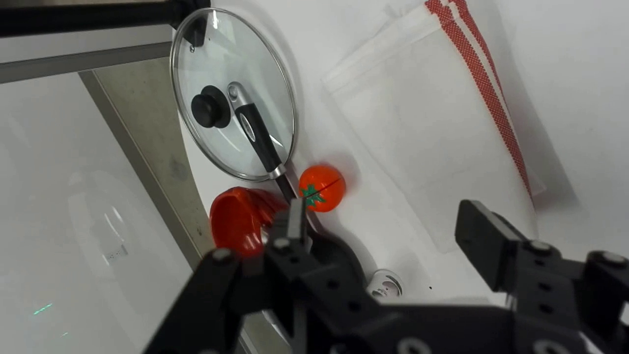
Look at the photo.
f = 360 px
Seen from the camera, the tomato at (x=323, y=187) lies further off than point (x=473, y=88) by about one hundred twenty-four millimetres.
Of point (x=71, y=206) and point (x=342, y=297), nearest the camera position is point (x=342, y=297).
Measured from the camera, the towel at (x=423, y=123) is three hundred forty-five millimetres away.
